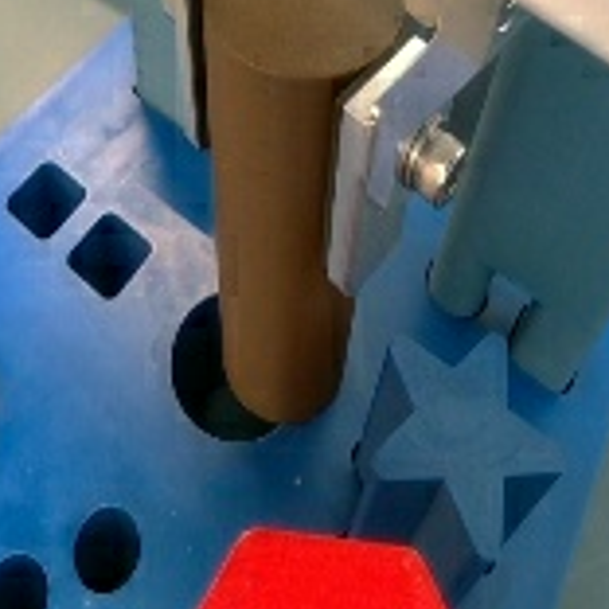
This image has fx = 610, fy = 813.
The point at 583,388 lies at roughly 20.9 cm from the camera.
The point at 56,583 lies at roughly 16.3 cm from the camera.
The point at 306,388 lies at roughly 17.0 cm from the camera.
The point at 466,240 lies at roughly 19.4 cm from the camera.
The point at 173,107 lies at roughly 23.8 cm from the camera.
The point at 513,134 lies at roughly 16.6 cm from the camera.
